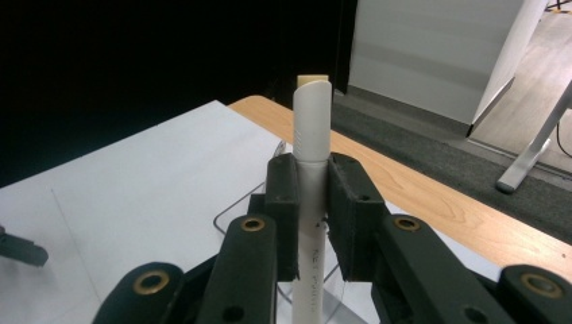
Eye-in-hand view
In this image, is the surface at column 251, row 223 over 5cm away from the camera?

yes

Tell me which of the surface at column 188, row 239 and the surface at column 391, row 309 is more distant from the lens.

surface at column 188, row 239

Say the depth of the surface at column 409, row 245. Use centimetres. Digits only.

6.3

